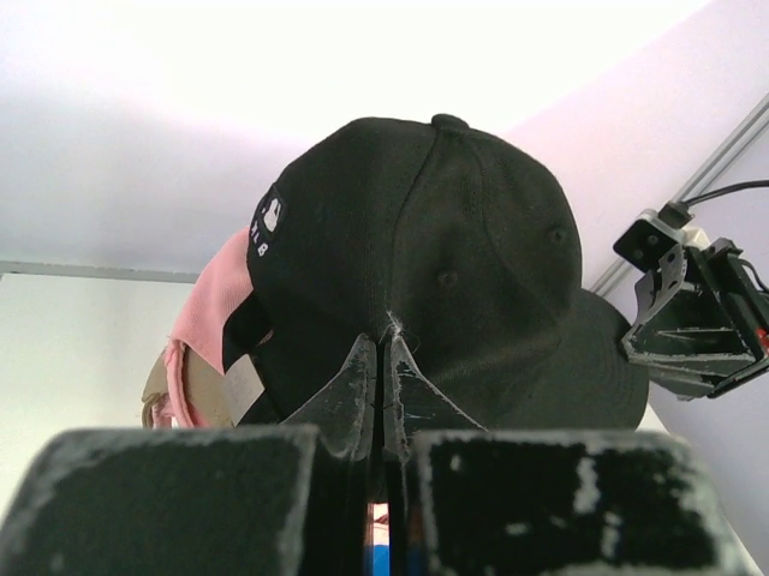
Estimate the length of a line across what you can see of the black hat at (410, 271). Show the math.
True span ≈ 13.4 cm
Edges: (249, 271), (580, 271)
Apparent span = 580 − 249 = 331 px
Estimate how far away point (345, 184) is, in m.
0.155
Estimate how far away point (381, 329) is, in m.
0.138
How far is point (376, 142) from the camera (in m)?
0.161
